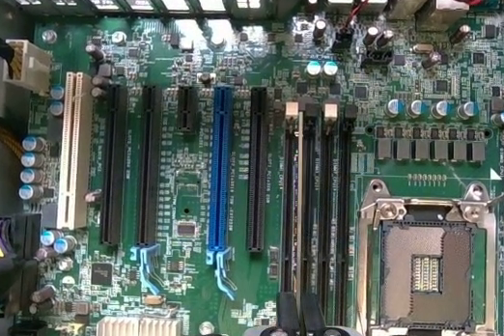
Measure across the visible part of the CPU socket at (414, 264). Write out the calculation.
True span: about 7.7 cm
Edges: (358, 263), (496, 267)
Span in pixels = sqrt((496 - 358)^2 + (267 - 263)^2) = 138 px
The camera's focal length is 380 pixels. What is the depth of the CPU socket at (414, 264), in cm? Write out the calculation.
Distance = focal length * true span / span in pixels = 380 * 7.7 / 138 = 21.2 cm
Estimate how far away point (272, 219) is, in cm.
21.6
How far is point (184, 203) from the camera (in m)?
0.218
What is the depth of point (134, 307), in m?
0.215
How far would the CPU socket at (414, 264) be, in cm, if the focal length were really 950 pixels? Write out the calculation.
Distance = focal length * true span / span in pixels = 950 * 7.7 / 138 = 53.0 cm
